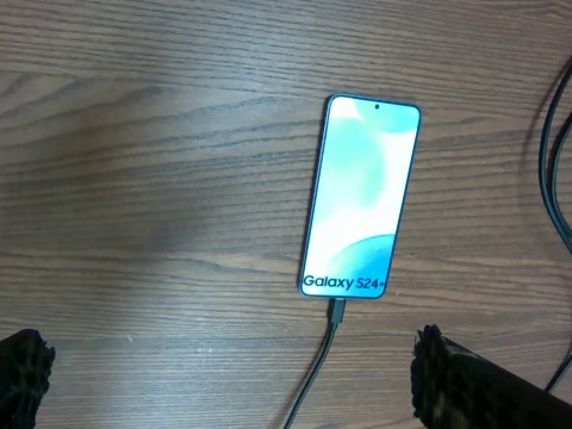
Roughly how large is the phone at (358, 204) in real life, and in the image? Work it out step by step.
Actual span ≈ 15.6 cm
Endpoints: (344, 297), (375, 100)
Span in pixels = √((375 - 344)² + (297 - 100)²) = 199 px
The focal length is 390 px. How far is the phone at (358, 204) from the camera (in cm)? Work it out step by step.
Distance = focal length × actual span / span in pixels = 390 × 15.6 / 199 = 30.6 cm
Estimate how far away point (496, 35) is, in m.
0.297
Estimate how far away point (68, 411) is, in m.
0.311
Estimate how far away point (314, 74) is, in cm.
28.2
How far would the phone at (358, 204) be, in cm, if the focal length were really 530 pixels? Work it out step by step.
Distance = focal length × actual span / span in pixels = 530 × 15.6 / 199 = 41.5 cm
